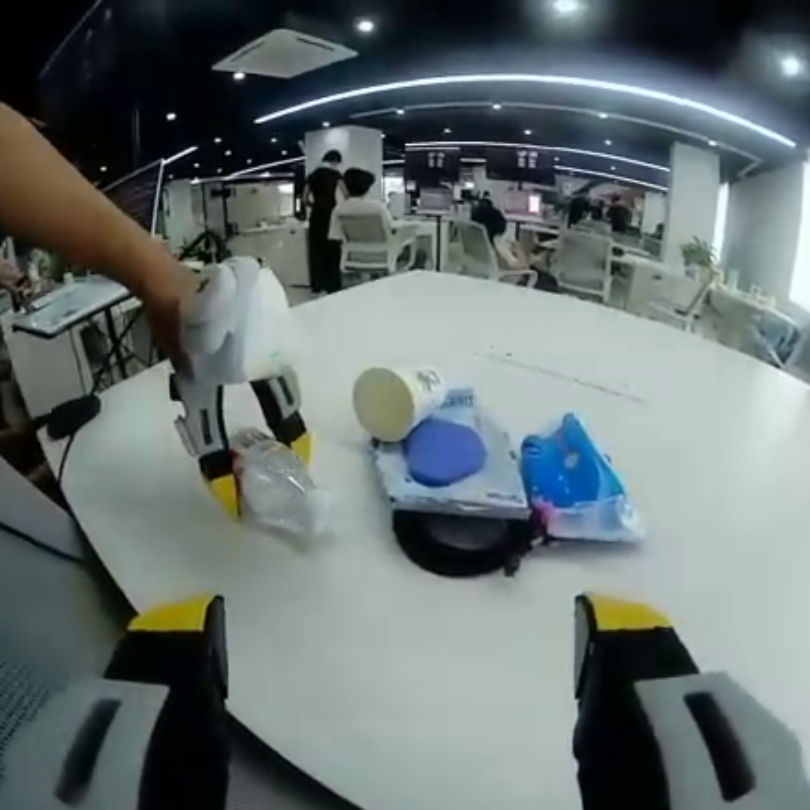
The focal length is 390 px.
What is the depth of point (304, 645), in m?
0.215
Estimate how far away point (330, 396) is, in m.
0.485
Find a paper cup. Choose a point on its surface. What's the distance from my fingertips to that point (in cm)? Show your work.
Where the fingertips would meet: at (430, 591), depth: about 12.8 cm
Paper cup: at (396, 400), depth: about 35.2 cm
Ahead = object depth - fingertip depth = 35.2 - 12.8 = 22.4 cm
Right of the fingertips: about -1.2 cm
Down from the fingertips: about -8.5 cm
Total distance = sqrt(ahead^2 + right^2 + down^2) = sqrt(22.4^2 + (-1.2)^2 + (-8.5)^2) = 24.0 cm
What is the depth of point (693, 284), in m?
2.091
